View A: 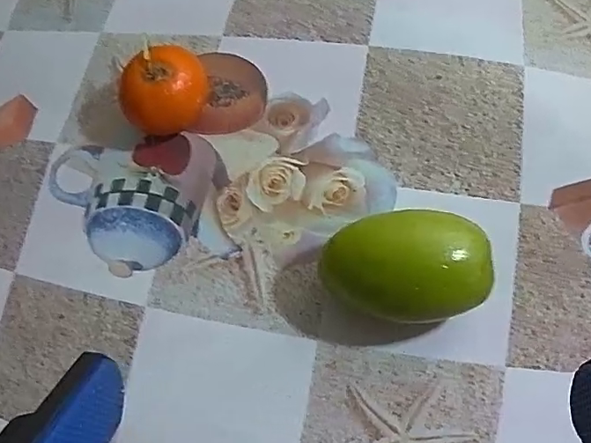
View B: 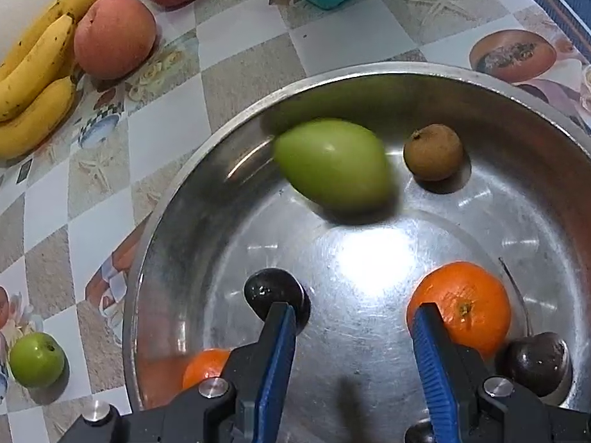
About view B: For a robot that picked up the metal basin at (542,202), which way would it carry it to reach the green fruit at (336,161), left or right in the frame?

left

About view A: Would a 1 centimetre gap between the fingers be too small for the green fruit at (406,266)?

yes

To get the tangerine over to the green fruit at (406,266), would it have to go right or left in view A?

right

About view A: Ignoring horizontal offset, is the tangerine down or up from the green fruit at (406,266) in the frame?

up

